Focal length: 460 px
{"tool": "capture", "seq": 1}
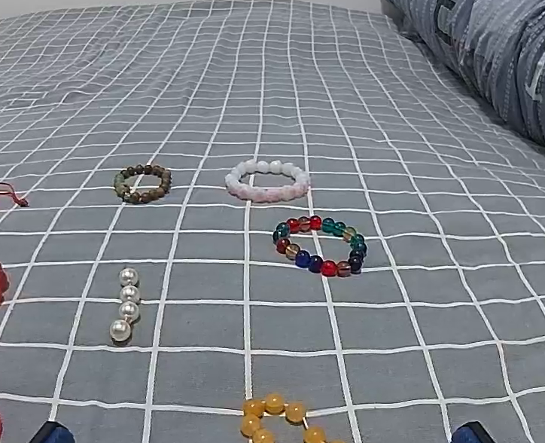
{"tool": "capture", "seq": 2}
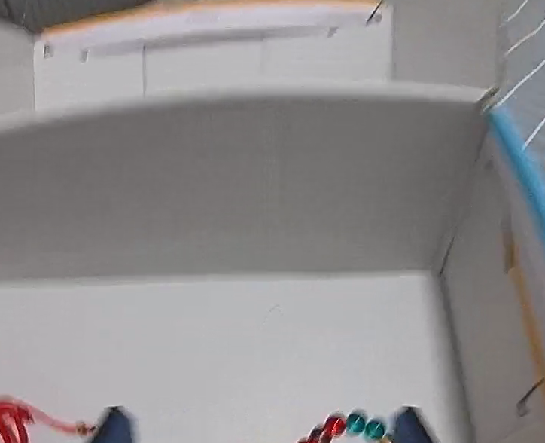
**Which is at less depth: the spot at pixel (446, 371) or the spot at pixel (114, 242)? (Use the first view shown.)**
Pretty sure it's the spot at pixel (446, 371).

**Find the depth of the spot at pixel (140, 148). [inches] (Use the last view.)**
About 8.1 in.

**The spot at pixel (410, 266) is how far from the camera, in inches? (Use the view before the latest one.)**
I'd say 12.2 in.

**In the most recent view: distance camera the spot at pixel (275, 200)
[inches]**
The camera is 8.9 in from the spot at pixel (275, 200).

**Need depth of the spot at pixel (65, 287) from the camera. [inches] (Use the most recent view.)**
The spot at pixel (65, 287) sits about 10.8 in away.

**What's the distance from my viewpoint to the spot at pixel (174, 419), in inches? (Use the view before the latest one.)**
The spot at pixel (174, 419) sits about 7.9 in away.

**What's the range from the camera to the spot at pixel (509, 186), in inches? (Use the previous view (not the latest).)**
I'd estimate 17.0 in.

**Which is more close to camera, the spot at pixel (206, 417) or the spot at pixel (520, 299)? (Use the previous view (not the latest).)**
The spot at pixel (206, 417).

